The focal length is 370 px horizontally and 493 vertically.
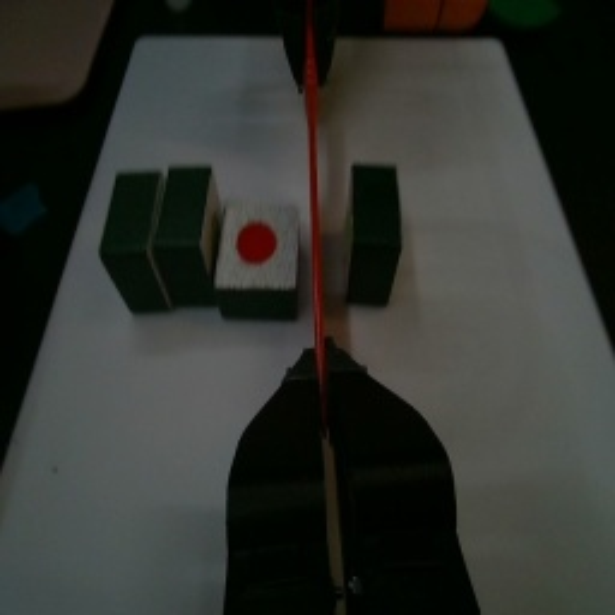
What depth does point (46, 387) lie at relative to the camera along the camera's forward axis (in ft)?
0.519

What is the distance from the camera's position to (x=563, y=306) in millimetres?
172

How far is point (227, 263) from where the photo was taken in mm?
154

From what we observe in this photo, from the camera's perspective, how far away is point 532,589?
0.421 feet

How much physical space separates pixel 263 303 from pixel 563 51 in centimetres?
25.0

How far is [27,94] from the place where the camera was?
0.750 feet

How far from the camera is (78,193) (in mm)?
202

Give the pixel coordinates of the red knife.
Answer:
(313,195)

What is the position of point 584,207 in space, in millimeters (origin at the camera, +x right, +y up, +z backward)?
(148, 43, -196)

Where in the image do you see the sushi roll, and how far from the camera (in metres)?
(188,243), 0.143 metres

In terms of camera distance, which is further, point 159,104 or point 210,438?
point 159,104

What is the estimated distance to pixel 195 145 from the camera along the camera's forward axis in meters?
0.215

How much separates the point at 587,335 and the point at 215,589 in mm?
176

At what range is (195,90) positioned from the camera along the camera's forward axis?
234mm

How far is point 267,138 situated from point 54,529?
17.4 cm

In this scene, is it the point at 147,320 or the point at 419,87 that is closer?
the point at 147,320

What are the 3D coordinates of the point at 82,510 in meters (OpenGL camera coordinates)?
(-0.086, -0.056, -0.139)

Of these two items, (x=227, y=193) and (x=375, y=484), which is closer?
(x=375, y=484)

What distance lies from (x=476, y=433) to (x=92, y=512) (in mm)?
152
